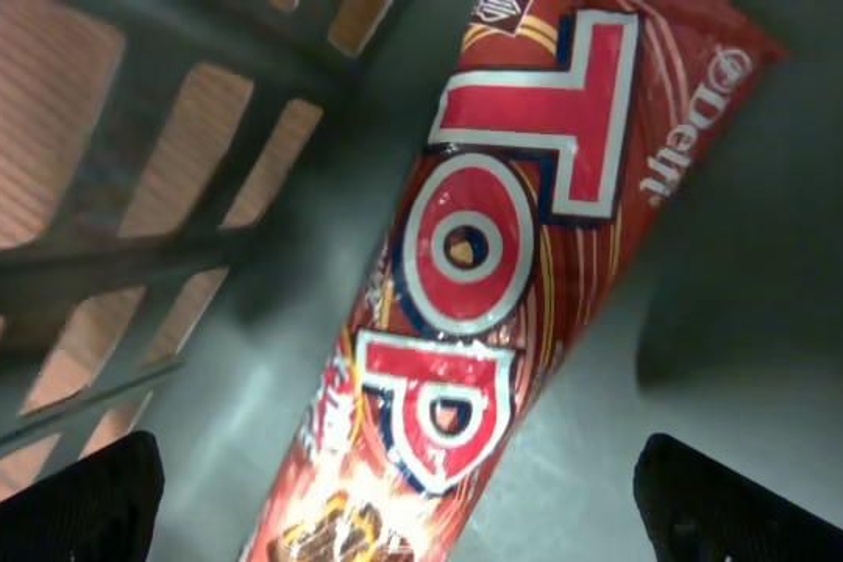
Q1. aligned with the long red snack packet at pixel (500, 297) within 2 cm? Answer yes or no.
A1. no

Q2. what's the side-to-side gap from the fingers to the basket at pixel (8, 278)
A2. Close to 4.2 cm left.

Q3. How much more must the gripper move forward for its fingers to be level with the long red snack packet at pixel (500, 297)?
A3. 1.0 cm ahead.

Q4. i need the depth for the basket at pixel (8, 278)
A4. Close to 5.6 cm.

Q5. Which direction along the image's vertical axis must the gripper shift to point at the basket at pixel (8, 278)?
A5. Move up in the image.

